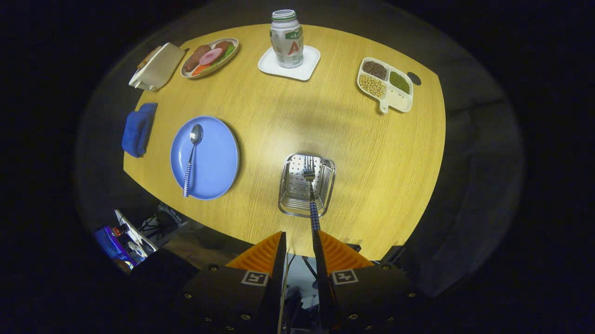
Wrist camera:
**Question:** Give an estimate of the distance between the spoon @ (191,157) and the round wooden table @ (353,153). Use meters.
**Answer:** 0.369 metres

**Question:** Give an estimate of the distance between point (407,257) and the blue plate @ (218,157). Use meters.
**Answer:** 0.627 metres

**Question:** Give an estimate of the distance between point (272,216) and point (285,93). Use meters.
**Answer:** 0.313 metres

**Question:** Give an estimate of the distance between point (325,187) and point (322,86). Use meters.
**Answer:** 0.249 metres

**Question:** Give an estimate of the distance between point (233,169) and point (227,90). Use meters.
**Answer:** 0.224 metres

